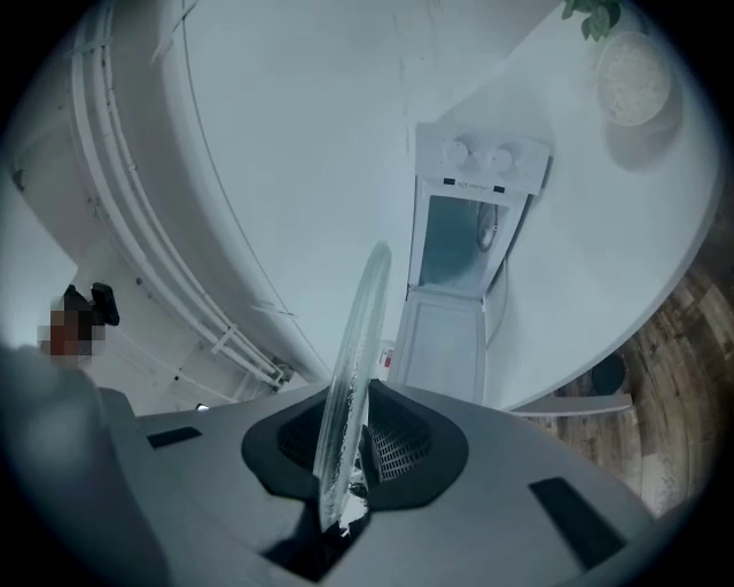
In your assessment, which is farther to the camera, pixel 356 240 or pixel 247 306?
pixel 247 306

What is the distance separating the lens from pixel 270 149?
592mm

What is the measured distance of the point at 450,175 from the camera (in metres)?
0.271

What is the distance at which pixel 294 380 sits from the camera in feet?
10.433

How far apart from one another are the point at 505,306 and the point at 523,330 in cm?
10.8

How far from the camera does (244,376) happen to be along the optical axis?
2.738 meters

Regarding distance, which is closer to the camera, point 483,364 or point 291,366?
point 483,364

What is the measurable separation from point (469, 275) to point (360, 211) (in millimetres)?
521

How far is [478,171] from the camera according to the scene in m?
0.241

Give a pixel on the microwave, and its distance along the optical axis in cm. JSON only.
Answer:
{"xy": [470, 231], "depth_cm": 56.2}

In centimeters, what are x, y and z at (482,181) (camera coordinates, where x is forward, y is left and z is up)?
(25.9, -22.3, 21.7)

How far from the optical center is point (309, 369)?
10.667ft

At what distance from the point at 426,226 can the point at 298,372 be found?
13.448ft

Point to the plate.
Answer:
(352, 368)

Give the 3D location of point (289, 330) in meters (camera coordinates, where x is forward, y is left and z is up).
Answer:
(2.029, 0.940, -0.443)

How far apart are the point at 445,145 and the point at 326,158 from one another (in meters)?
0.560

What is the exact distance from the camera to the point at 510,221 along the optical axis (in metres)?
0.302

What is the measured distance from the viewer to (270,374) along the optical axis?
242.3 centimetres

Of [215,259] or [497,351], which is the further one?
[215,259]
